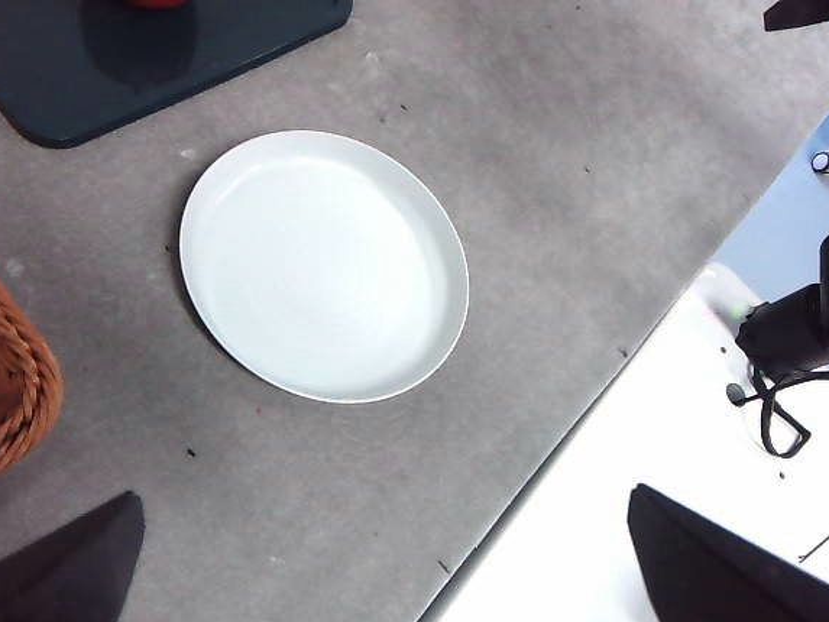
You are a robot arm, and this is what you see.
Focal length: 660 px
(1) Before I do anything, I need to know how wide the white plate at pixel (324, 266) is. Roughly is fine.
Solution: The white plate at pixel (324, 266): about 0.19 m.
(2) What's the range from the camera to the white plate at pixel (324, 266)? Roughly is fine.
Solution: 0.42 m or so.
